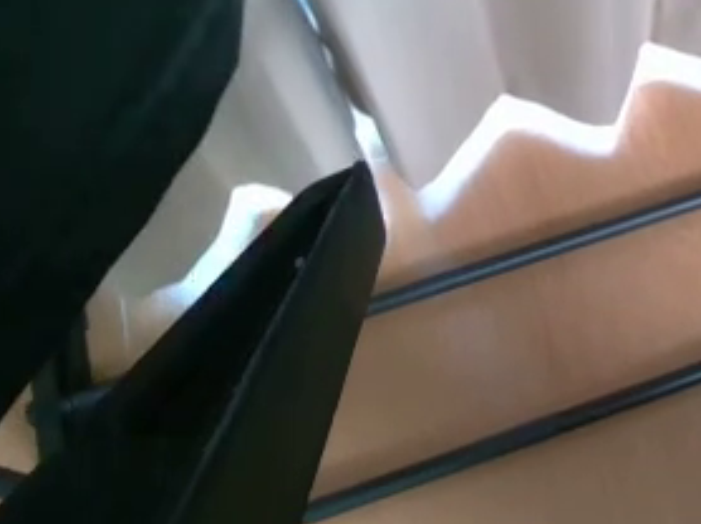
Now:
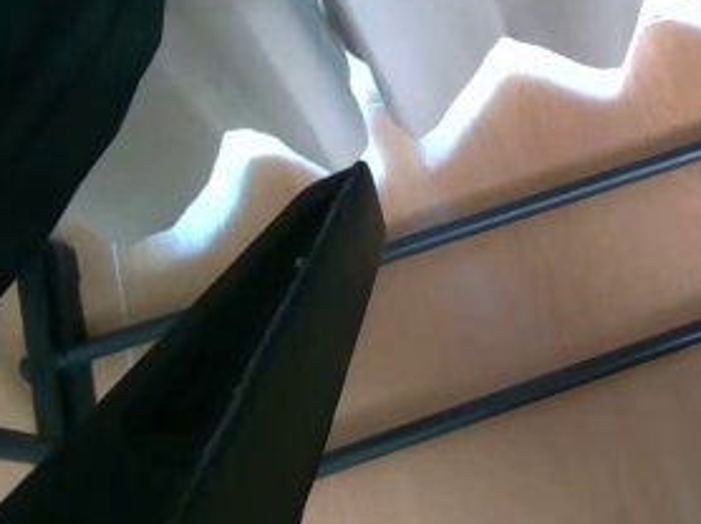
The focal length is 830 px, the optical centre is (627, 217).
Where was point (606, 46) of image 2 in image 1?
[601, 103]
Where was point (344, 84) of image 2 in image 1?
[350, 136]
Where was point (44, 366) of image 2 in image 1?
[49, 410]
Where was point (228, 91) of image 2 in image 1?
[239, 146]
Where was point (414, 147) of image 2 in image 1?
[415, 198]
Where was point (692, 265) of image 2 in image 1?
[684, 312]
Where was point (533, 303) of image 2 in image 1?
[529, 349]
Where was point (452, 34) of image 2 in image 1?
[454, 89]
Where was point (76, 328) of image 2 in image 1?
[82, 374]
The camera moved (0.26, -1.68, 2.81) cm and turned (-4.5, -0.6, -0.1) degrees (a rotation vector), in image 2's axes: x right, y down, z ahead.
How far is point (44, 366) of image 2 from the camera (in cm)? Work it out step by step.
Match in image 1: (49, 410)
Lens distortion: too large to triangulate
Depth ≈ 74.2 cm
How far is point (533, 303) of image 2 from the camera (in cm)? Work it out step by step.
Match in image 1: (529, 349)
Lens distortion: small
Corrected for the turn = (529, 349) rotated by (4.5, 0.6, 0.1) degrees = (539, 283)
Shift in y = 283 − 303 = -20 px
Pixels from centre = 283 − 217 = 66 px
Depth = (focal length × move down − pixels from centre × move ahead) ÷ shift = (830 × (-1.68) − 66 × 2.81) ÷ (-20) = (-1394.4 − 185.46) ÷ (-20) = -1579.86 ÷ (-20) = 79.0 cm
